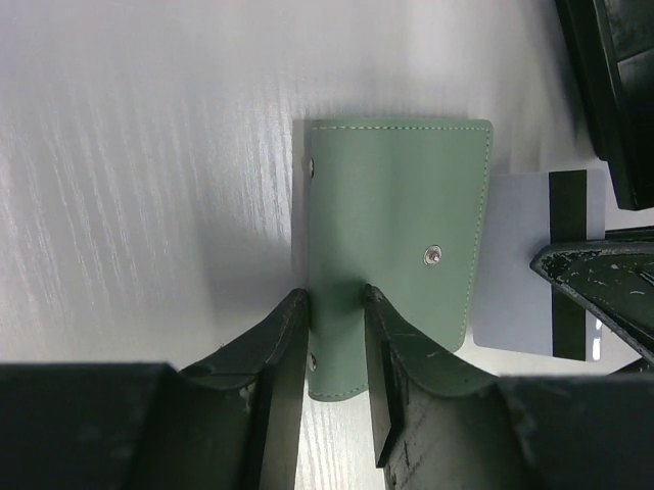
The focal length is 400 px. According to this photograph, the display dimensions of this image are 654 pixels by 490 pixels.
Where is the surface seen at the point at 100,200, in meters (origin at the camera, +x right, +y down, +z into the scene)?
(-0.066, -0.013, 0.113)

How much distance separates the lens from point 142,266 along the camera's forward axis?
4.81 inches

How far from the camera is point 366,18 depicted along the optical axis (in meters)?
0.14

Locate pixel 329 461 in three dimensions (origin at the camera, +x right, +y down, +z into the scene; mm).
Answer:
(-1, 98, 180)

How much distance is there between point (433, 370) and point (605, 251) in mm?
115

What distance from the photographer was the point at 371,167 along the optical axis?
13.7 cm

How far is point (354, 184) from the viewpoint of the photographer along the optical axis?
136 mm

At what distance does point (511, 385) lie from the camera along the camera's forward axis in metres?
0.03

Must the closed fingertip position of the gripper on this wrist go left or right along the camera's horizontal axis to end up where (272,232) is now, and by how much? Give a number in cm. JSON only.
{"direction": "left", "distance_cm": 2.2}

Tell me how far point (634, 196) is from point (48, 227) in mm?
236

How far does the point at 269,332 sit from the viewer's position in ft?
0.32

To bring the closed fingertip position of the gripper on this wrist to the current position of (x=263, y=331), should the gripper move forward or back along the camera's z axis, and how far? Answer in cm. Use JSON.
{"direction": "back", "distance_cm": 5.0}

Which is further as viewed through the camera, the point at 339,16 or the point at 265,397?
the point at 339,16

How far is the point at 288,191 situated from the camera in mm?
139

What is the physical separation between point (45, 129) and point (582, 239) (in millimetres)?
184

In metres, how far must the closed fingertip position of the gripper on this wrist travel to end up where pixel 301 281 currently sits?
0.01

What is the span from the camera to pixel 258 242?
0.453 ft

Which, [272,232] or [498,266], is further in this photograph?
[498,266]

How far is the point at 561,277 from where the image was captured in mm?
161

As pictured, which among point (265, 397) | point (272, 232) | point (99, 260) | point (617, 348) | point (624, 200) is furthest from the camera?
point (617, 348)

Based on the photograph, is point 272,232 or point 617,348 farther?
point 617,348

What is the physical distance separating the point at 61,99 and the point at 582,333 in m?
0.20

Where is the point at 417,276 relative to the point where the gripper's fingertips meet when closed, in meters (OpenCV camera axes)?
(0.033, -0.007, 0.011)

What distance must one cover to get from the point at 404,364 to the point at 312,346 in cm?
7.7

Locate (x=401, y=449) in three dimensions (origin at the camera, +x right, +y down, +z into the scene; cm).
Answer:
(1.1, 3.2, 6.1)

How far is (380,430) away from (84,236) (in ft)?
0.31

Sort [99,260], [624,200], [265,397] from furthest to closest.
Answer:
[624,200] > [99,260] > [265,397]
